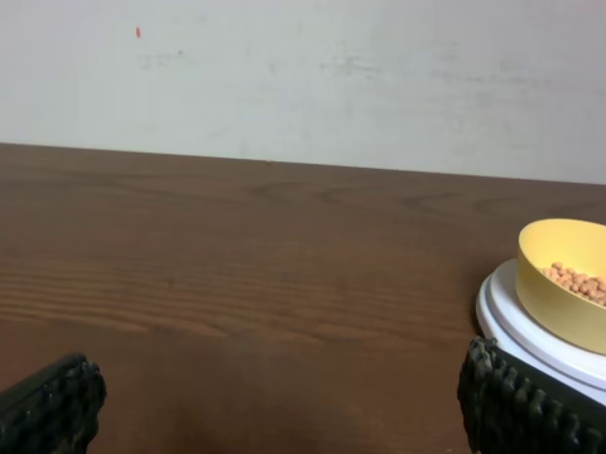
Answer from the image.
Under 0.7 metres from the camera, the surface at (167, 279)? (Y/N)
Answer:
Y
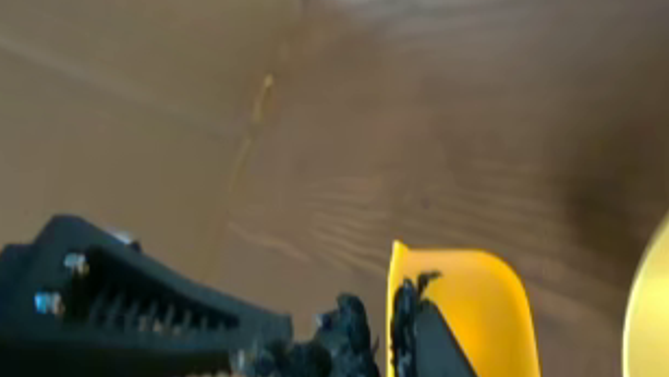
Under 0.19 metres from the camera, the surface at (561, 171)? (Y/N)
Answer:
N
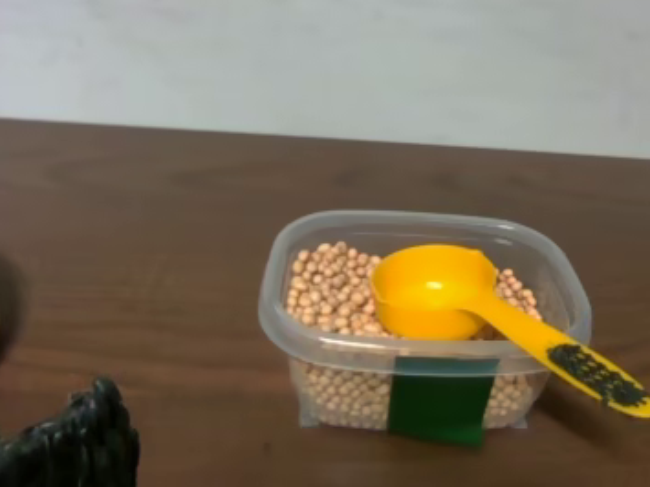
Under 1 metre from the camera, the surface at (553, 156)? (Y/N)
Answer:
Y
